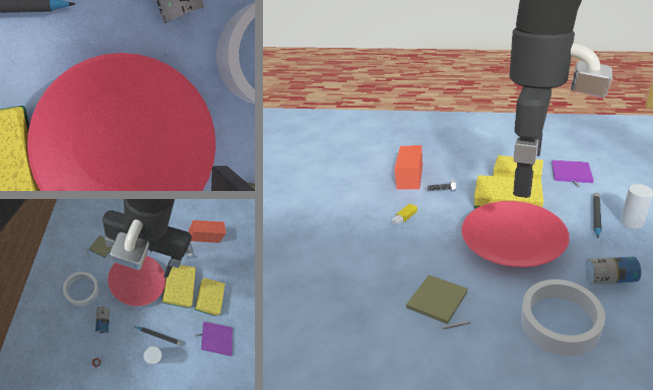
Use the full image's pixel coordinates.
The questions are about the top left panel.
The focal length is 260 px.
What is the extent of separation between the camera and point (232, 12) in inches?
9.23

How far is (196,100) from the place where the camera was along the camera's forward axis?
0.219 meters

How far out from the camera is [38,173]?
0.714 ft

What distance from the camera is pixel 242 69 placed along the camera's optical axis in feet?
0.789

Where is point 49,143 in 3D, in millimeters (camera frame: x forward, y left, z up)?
(224, 67, -42)

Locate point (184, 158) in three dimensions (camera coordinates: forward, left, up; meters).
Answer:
(0.235, -0.050, -0.055)

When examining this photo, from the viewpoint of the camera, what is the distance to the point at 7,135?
0.209 meters

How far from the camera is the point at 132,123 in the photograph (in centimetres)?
23.6

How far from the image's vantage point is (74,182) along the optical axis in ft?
0.765

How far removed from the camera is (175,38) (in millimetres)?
234

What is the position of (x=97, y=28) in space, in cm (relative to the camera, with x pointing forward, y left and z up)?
(22.9, 2.7, 5.9)

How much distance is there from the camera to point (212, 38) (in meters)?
0.236
